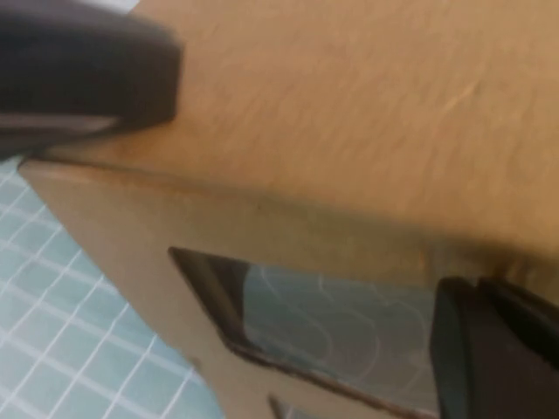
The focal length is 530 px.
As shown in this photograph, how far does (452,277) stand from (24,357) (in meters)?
0.479

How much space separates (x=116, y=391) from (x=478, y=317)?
41.1 centimetres

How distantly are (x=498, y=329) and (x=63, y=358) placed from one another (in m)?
0.469

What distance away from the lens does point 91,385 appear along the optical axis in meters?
0.452

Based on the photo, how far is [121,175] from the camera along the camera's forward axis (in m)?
0.133

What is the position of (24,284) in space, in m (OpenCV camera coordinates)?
(-0.258, 0.072, 0.555)

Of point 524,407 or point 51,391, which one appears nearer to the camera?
point 524,407

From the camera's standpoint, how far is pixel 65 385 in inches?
18.09

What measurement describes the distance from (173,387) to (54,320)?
0.158 m

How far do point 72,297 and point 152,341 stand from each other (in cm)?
11.4

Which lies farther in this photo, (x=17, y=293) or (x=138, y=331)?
(x=17, y=293)

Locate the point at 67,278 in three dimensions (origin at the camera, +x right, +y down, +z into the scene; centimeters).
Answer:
(-20.9, 6.4, 54.3)

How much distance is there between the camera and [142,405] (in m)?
0.426

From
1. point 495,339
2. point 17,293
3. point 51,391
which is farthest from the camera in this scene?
point 17,293

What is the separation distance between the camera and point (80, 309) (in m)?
0.511

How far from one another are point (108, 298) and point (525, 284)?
458mm

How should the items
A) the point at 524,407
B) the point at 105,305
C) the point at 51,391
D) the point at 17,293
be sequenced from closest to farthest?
the point at 524,407
the point at 51,391
the point at 105,305
the point at 17,293

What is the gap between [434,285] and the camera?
0.384 feet

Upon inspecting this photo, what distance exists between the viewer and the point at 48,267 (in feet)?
1.841

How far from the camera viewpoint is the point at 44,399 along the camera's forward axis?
1.495ft

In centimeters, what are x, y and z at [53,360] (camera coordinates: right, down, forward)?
(-19.7, 13.2, 48.0)

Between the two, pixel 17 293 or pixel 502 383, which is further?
pixel 17 293

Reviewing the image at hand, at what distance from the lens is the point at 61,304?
1.713 ft
